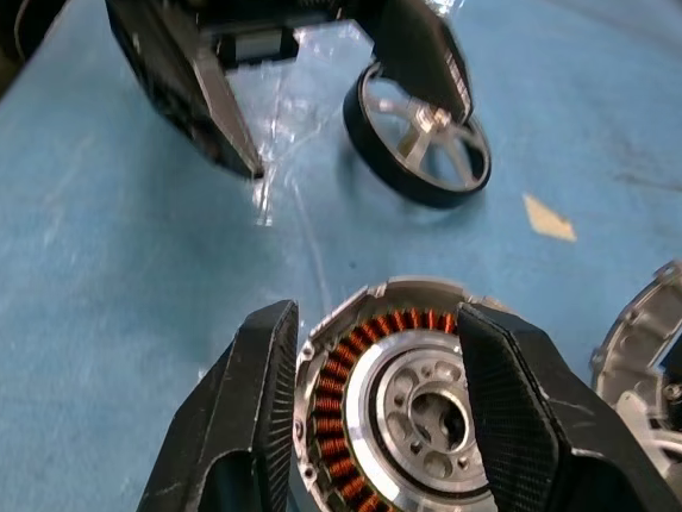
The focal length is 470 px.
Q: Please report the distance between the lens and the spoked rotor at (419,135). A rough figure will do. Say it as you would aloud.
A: Twenty-two centimetres
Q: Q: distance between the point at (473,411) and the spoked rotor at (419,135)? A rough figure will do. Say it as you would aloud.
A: Sixteen centimetres
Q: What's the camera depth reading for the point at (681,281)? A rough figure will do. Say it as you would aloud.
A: Fourteen centimetres
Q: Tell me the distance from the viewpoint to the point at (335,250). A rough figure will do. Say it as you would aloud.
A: Twenty centimetres
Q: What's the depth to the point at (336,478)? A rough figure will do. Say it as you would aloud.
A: Twelve centimetres
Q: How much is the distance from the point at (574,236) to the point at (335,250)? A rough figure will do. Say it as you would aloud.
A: Thirteen centimetres
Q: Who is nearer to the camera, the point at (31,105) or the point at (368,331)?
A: The point at (368,331)
